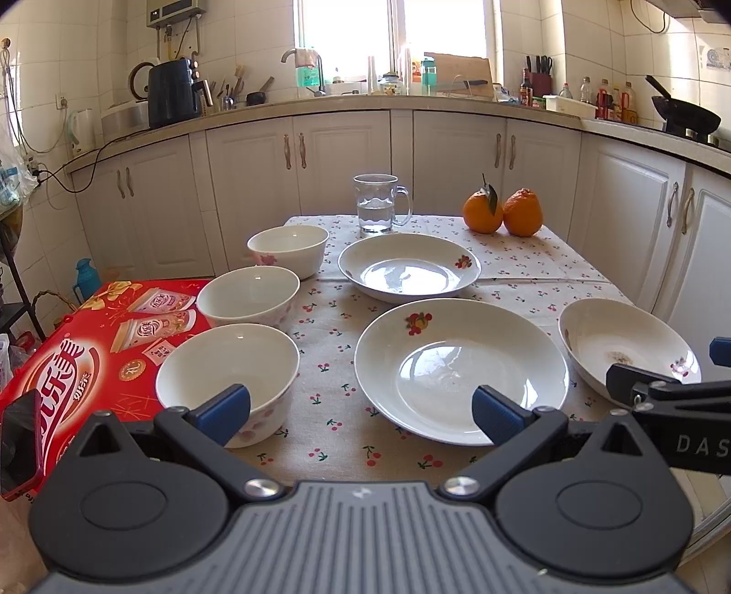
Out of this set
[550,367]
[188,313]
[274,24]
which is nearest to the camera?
[550,367]

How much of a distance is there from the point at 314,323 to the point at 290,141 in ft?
3.534

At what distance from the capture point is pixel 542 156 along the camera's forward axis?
1.178 meters

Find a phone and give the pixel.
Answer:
(21, 439)

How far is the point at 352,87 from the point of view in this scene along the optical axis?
146.2 cm

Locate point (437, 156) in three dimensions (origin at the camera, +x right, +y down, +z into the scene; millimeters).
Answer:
(296, -587, 1217)

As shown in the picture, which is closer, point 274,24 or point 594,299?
point 594,299

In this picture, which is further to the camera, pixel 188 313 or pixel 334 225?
pixel 334 225

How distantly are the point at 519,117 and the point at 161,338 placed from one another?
1.358 meters

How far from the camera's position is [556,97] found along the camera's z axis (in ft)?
3.476

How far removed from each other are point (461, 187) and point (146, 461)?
140.3 centimetres

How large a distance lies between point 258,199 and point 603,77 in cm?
181.1

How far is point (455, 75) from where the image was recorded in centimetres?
135.8

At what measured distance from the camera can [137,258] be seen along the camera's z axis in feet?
4.752

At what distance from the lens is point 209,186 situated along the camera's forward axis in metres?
1.275

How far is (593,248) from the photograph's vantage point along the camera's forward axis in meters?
1.168

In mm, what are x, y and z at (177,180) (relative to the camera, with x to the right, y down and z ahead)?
(-799, -552, 1251)

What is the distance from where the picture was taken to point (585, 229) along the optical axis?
1.217 meters

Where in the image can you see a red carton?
(69,361)
